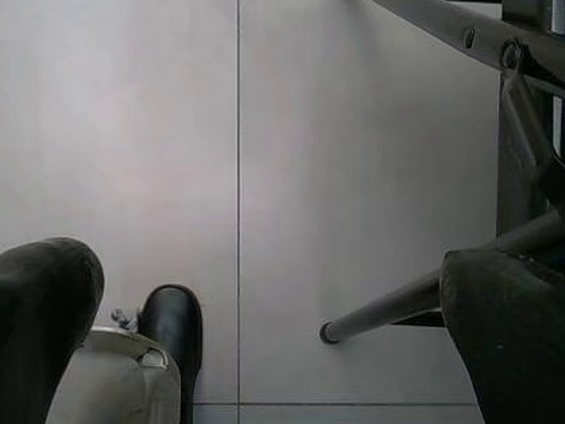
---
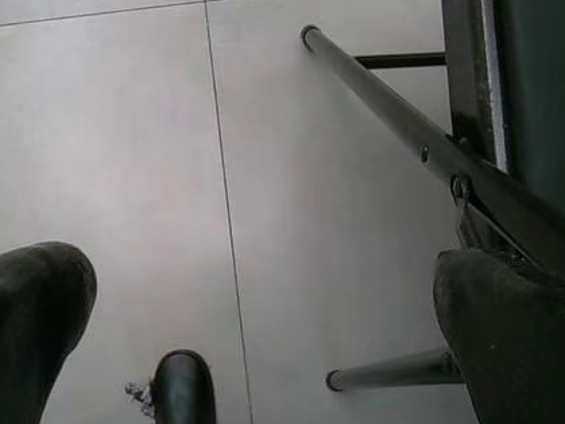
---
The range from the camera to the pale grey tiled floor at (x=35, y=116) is 66.7 cm.
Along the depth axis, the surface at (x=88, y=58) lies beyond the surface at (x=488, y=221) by 41.7 cm.
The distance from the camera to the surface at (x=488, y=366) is 8.7 cm.
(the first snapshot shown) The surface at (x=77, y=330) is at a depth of 9.2 cm.
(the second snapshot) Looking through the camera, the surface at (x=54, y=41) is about 67.8 cm away.
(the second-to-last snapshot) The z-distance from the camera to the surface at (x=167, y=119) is 64.7 cm.
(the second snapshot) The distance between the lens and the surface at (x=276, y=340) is 68.0 cm.
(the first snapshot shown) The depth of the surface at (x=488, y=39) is 29.0 cm.
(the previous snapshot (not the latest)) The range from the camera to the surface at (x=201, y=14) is 65.6 cm.
